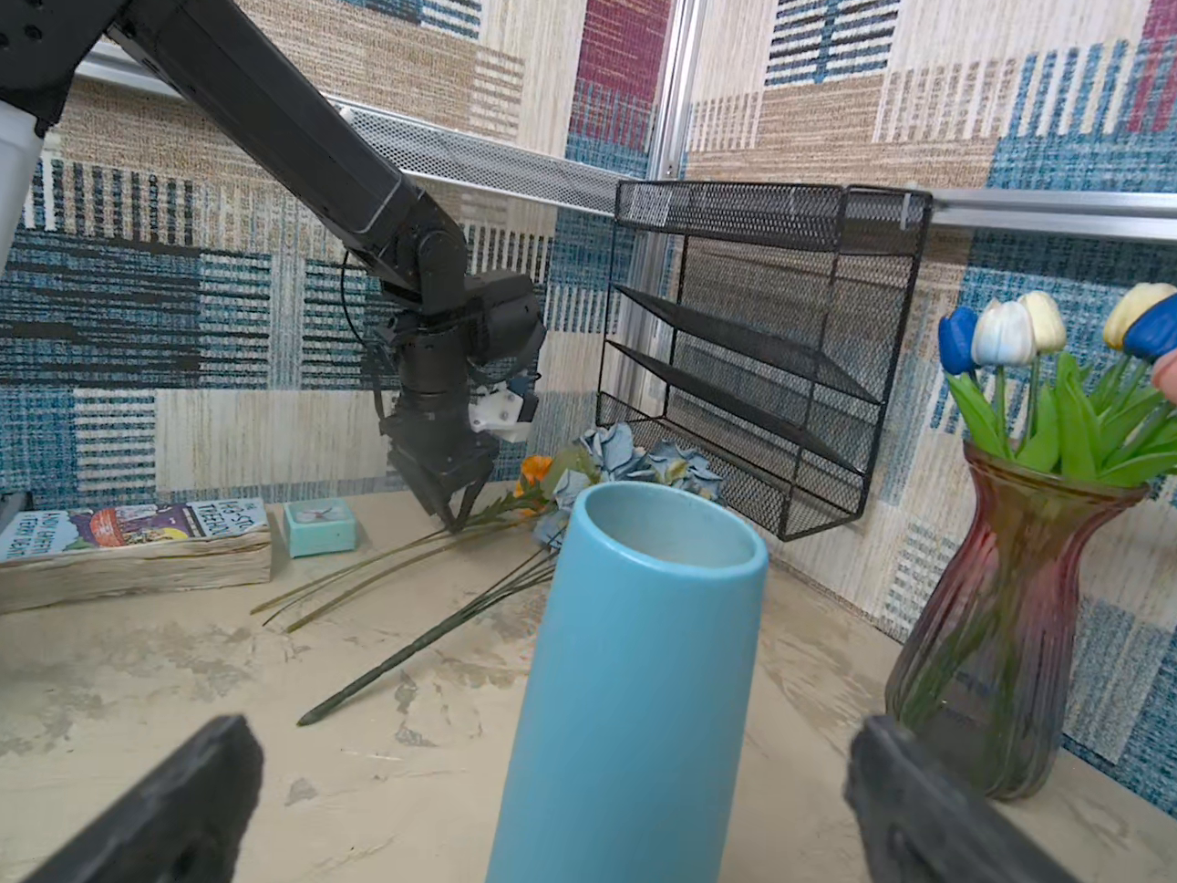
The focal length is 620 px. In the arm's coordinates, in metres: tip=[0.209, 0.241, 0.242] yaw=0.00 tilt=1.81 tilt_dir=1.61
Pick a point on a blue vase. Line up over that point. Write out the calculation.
Blue vase: at (644, 663)
Where the gripper would land: below the picture
Offset right in the picture ≈ 0.039 m
Offset up in the picture ≈ 0.097 m
Picture right, in the arm's axes = (cos(yaw), sin(yaw)) = (cos(0.00), sin(0.00)) = (1.000, 0.000)
Picture up, in the arm's axes = (-sin(yaw), cos(yaw)) = (0.000, 1.000)
Move = offset right * picture right + offset up * picture up = 0.039 * (1.000, 0.000) + 0.097 * (0.000, 1.000) = (0.039, 0.097) m
New position = tip + move = (0.209, 0.241) + (0.039, 0.097) = (0.248, 0.338) m
Length of the move = sqrt(0.039^2 + 0.097^2) = 0.105 m
Already lined up (within 0.02 m)? 0.105 >= 0.02, so no
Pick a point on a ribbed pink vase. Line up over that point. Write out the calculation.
Ribbed pink vase: at (984, 668)
Where the gripper would land: below the picture
Offset right in the picture ≈ 0.315 m
Offset up in the picture ≈ 0.280 m
Picture right, in the arm's axes = (cos(yaw), sin(yaw)) = (cos(0.00), sin(0.00)) = (1.000, 0.000)
Picture up, in the arm's axes = (-sin(yaw), cos(yaw)) = (0.000, 1.000)
Move = offset right * picture right + offset up * picture up = 0.315 * (1.000, 0.000) + 0.280 * (0.000, 1.000) = (0.315, 0.280) m
New position = tip + move = (0.209, 0.241) + (0.315, 0.280) = (0.524, 0.521) m
Length of the move = sqrt(0.315^2 + 0.280^2) = 0.421 m
Already lined up (within 0.02 m)? 0.421 >= 0.02, so no
